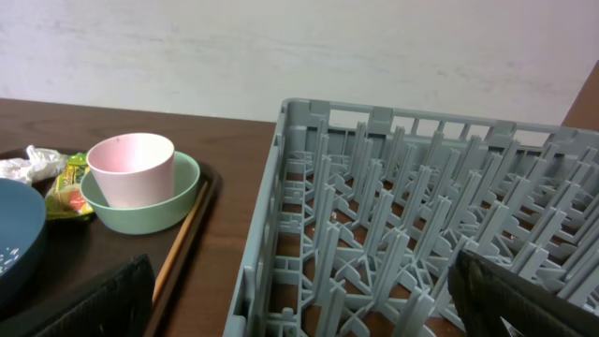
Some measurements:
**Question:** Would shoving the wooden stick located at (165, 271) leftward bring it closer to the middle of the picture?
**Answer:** no

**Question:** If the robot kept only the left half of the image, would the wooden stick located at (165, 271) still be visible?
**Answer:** yes

